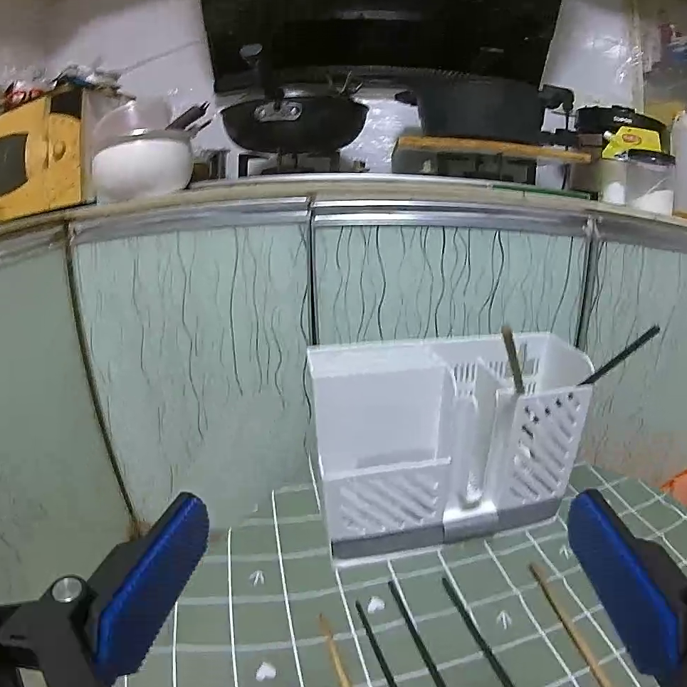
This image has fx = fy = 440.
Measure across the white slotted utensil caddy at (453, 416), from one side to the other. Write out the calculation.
Physical size ~ 18.4 cm
Edge pixels: (448, 339), (461, 538)
Size in the image = sqrt((461 - 448)**2 + (538 - 339)**2) = 199 px
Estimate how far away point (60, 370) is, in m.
0.62
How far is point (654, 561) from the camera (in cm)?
7.2
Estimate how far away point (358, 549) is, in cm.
36.7
